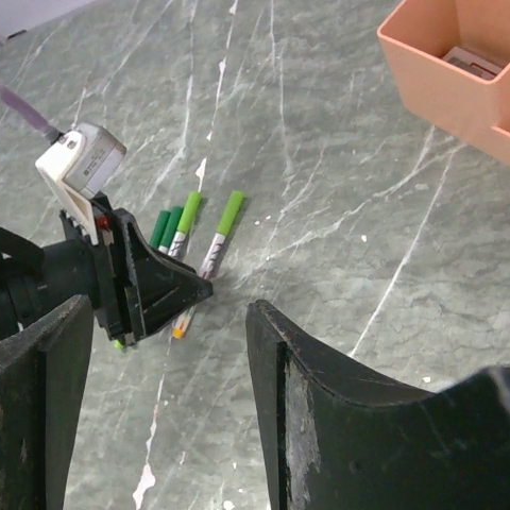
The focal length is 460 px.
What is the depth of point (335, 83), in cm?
40.3
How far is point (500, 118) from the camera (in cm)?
27.2
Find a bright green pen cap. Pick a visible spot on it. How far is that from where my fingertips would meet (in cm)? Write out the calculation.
Where the fingertips would meet: pixel (170, 311), depth ≈ 14.9 cm
Bright green pen cap: pixel (237, 197), depth ≈ 41.4 cm
Ahead = object depth - fingertip depth = 41.4 - 14.9 = 26.5 cm
Right of the fingertips ≈ 5.0 cm
Down from the fingertips ≈ -6.9 cm
Total distance = sqrt(ahead^2 + right^2 + down^2) = sqrt(26.5^2 + 5.0^2 + (-6.9)^2) = 27.8 cm
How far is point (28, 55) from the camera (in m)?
0.747
